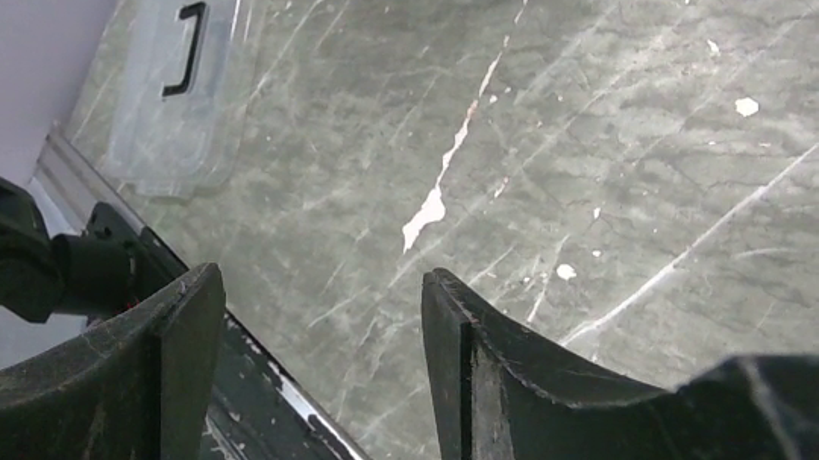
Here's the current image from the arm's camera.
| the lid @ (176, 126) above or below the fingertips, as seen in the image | Above. |
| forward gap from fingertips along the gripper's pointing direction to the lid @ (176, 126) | 0.288 metres. |
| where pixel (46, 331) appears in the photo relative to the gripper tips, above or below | Below. |
